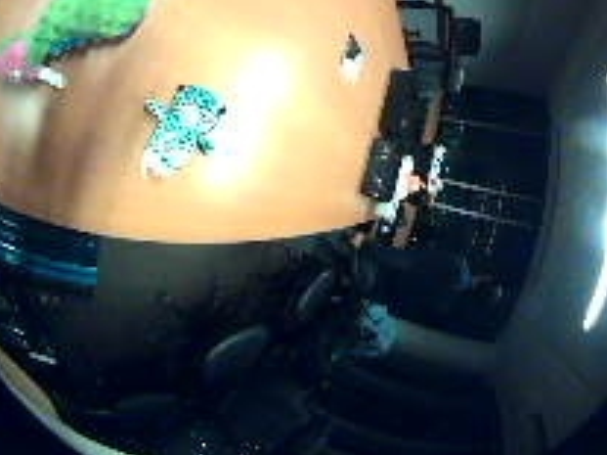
1. Distance from camera to pixel (262, 265) minus distance to pixel (250, 118): what is it? I need it in feet.
Around 5.6 feet
2. For this image, determine the depth of pixel (297, 289). I need it in feet.
Around 8.6 feet
3. how far away is pixel (482, 198) from the camera in this shot
I need it in feet.
Around 14.8 feet
4. How much more remote from the camera is pixel (177, 283) than pixel (473, 30)? I need it in feet.
Around 2.4 feet
5. Could you estimate how far pixel (280, 286) is from the camera? I need it in feet.
Around 8.3 feet
6. Pixel (297, 289) is how far from pixel (177, 283)? I need it in feet.
Around 4.7 feet
